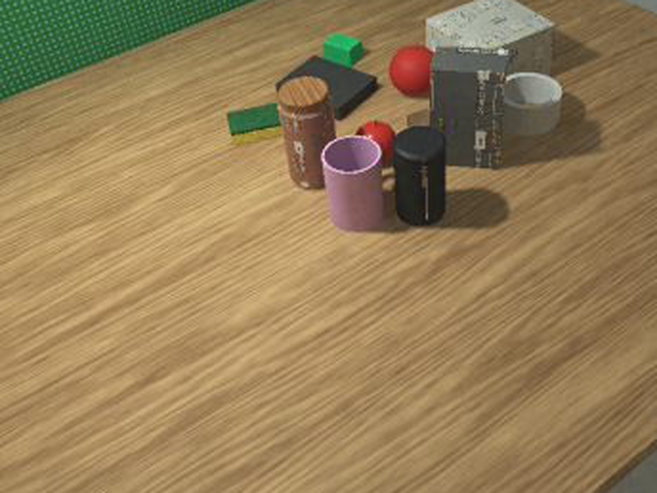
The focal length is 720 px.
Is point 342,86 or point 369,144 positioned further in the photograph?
point 342,86

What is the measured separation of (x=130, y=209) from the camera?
1.02 metres

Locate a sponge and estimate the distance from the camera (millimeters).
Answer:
[254,123], 1097 millimeters

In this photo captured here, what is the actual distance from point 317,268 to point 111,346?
0.26 m

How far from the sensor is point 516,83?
108.1 centimetres

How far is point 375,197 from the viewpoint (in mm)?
917

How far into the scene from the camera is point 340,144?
3.043 ft

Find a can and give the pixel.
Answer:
(419, 174)

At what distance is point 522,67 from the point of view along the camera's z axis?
1100mm

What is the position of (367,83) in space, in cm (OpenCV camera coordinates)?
(6.4, -26.4, 114.0)

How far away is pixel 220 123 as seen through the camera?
114.7 centimetres

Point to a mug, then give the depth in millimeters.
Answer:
[354,190], 893 millimeters

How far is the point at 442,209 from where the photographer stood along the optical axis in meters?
0.93

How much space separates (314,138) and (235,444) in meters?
0.40

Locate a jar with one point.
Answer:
(306,128)

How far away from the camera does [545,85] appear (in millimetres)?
1068

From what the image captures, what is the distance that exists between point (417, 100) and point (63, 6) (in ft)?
2.09

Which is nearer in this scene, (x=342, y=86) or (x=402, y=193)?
(x=402, y=193)

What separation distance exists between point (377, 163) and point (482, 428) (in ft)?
1.10

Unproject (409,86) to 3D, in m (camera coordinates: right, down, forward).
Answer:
(0.128, -0.251, 1.109)

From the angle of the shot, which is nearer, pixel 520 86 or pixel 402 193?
pixel 402 193
